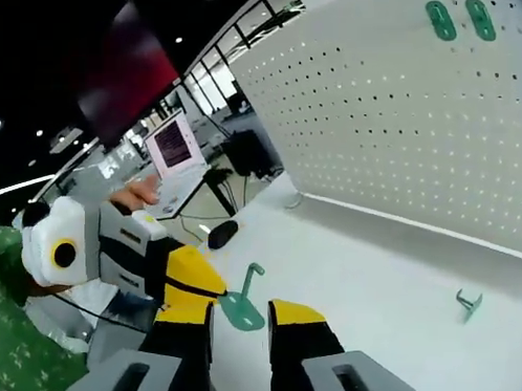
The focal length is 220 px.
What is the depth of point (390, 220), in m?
0.348
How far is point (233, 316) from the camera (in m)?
0.137
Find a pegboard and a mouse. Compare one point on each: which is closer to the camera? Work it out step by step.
Pegboard: at (388, 117), depth ≈ 23.9 cm
Mouse: at (222, 233), depth ≈ 58.4 cm
Depths: 23.9 < 58.4
Closer: pegboard
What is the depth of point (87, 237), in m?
0.159
